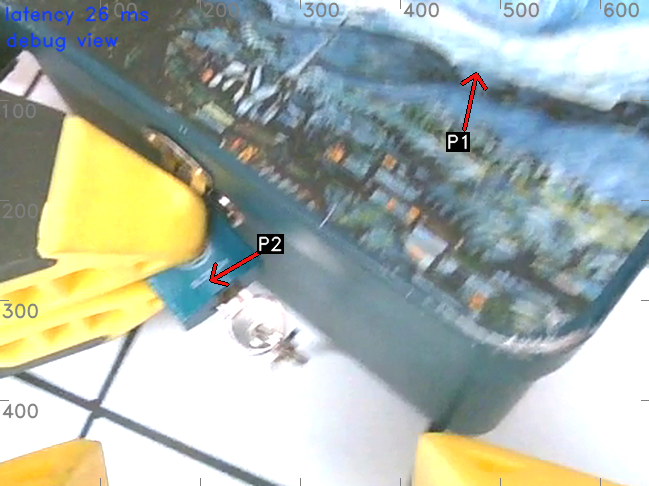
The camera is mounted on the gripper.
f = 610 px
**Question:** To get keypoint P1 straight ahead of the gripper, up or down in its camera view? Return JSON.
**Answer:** {"result": "up"}

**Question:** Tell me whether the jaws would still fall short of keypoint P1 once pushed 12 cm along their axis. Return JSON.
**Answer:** {"result": false}

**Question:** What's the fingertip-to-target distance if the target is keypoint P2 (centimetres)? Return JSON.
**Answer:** {"result_cm": 5.5}

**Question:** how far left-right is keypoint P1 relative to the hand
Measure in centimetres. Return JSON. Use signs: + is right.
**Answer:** {"right_cm": 4.4}

